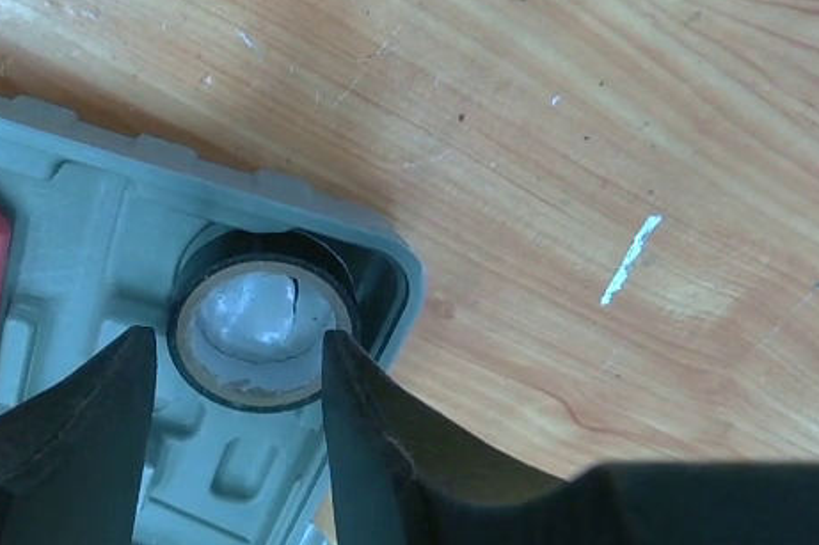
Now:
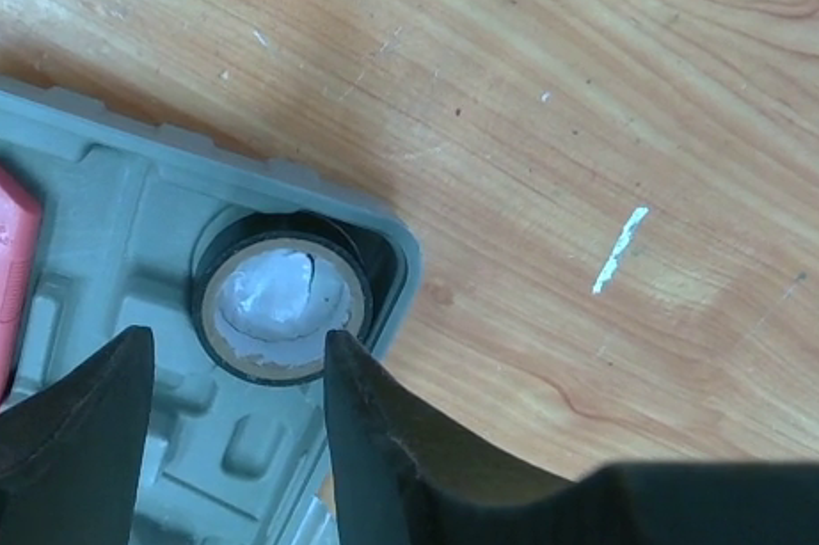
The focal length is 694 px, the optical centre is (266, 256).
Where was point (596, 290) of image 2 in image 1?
[604, 301]
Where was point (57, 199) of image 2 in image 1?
[28, 216]
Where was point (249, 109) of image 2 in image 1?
[235, 116]
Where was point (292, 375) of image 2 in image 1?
[280, 401]
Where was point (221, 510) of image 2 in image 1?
[211, 533]
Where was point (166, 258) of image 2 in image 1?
[146, 278]
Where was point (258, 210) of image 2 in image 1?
[243, 229]
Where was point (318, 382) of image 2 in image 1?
[313, 405]
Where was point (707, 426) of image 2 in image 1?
[716, 437]
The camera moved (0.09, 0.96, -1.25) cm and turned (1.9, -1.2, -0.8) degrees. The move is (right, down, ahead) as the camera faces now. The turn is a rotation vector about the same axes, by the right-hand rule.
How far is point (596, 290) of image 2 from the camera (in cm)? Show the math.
Match in image 1: (604, 301)
Lens distortion: small
Without the rotation = (604, 301) rotated by (-1.9, 1.2, 0.8) degrees = (622, 330)
Disparity in y = 330 − 290 = 40 px
Pixels from centre = 330 − 256 = 74 px
Depth = (focal length × move down − pixels from centre × move ahead) / disparity = (694 × 0.96 − 74 × (-1.25)) / 40 = (666.24 − (-92.5)) / 40 = 758.74 / 40 = 19.0 cm
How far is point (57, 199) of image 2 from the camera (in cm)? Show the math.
Match in image 1: (28, 216)
Lens distortion: small
Without the rotation = (28, 216) rotated by (-1.9, 1.2, 0.8) degrees = (45, 236)
Disparity in y = 236 − 199 = 37 px
Pixels from centre = 236 − 256 = -20 px
Depth = (focal length × move down − pixels from centre × move ahead) / disparity = (694 × 0.96 − (-20) × (-1.25)) / 37 = (666.24 − 25) / 37 = 641.24 / 37 = 17.3 cm
